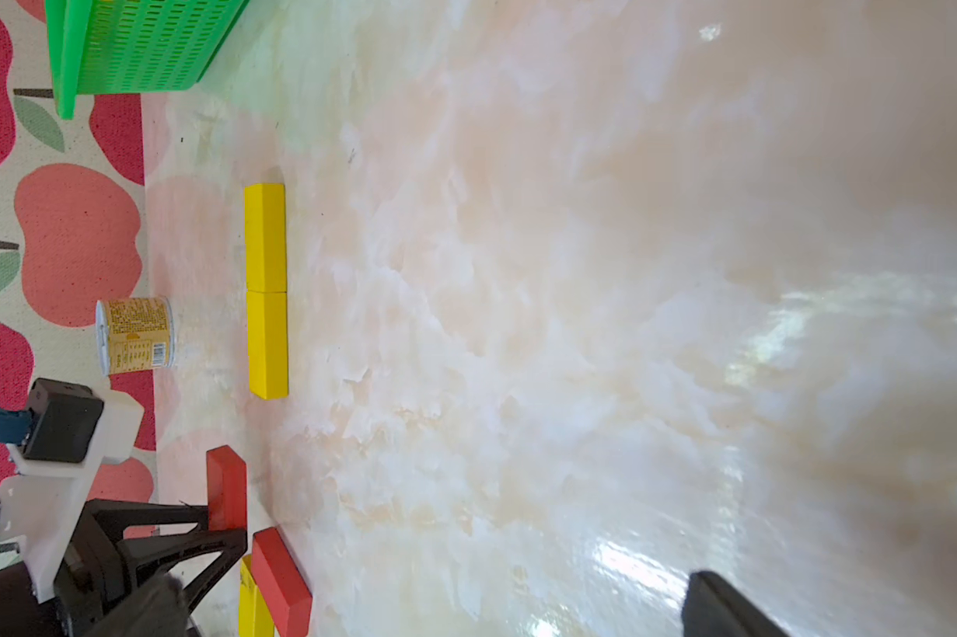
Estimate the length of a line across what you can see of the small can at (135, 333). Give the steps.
Real size: about 7.4 cm
Edge pixels: (132, 297), (139, 371)
Size in pixels = sqrt((139 - 132)^2 + (371 - 297)^2) = 74 px
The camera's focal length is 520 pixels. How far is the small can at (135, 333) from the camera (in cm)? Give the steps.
Distance = focal length * real size / size in pixels = 520 * 7.4 / 74 = 52.0 cm
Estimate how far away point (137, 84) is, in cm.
39.9
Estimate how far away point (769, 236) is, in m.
0.113
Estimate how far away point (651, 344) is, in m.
0.135
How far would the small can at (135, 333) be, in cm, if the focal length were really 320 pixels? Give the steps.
Distance = focal length * real size / size in pixels = 320 * 7.4 / 74 = 32.0 cm
